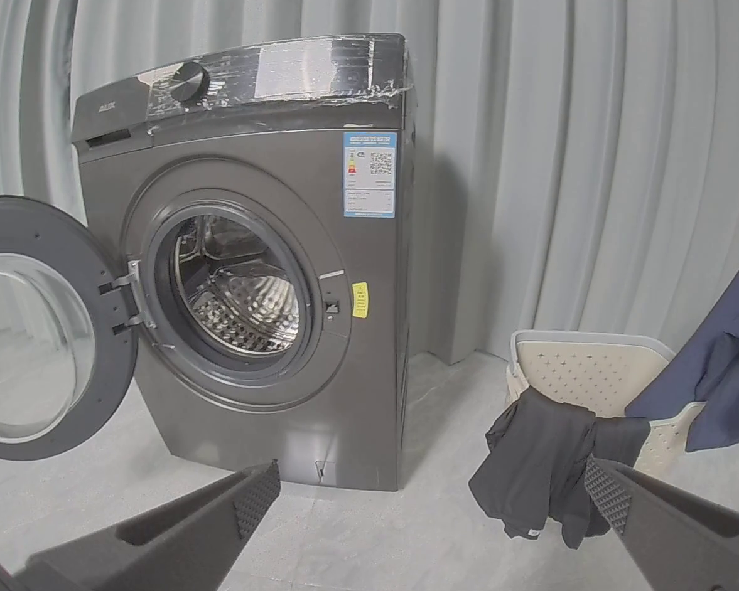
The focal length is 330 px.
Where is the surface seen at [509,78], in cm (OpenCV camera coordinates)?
(40.6, -67.7, 83.0)

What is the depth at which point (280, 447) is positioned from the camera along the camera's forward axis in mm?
650

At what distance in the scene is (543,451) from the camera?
1.365 feet

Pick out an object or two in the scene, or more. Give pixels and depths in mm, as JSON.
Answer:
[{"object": "black garment", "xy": [539, 462], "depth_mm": 420}, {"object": "drum", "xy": [231, 280], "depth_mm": 883}, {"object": "cream laundry basket", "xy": [582, 367], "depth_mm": 643}, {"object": "grey washing machine", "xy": [252, 248], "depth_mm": 823}]

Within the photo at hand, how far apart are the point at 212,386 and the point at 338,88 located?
572 mm

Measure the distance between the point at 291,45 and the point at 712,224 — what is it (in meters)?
1.48

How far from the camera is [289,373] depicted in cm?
57.1

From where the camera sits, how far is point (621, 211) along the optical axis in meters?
0.88

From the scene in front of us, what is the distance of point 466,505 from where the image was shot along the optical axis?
0.63m

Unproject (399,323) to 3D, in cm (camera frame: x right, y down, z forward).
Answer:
(4.5, 4.3, 50.5)

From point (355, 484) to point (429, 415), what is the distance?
33.5cm

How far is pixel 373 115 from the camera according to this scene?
384 millimetres

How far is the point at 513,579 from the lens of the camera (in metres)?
0.45

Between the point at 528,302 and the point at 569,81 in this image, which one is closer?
the point at 569,81

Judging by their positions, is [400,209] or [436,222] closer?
[400,209]

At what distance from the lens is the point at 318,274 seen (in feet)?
1.63

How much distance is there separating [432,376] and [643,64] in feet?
4.23

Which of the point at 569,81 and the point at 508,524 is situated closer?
the point at 508,524
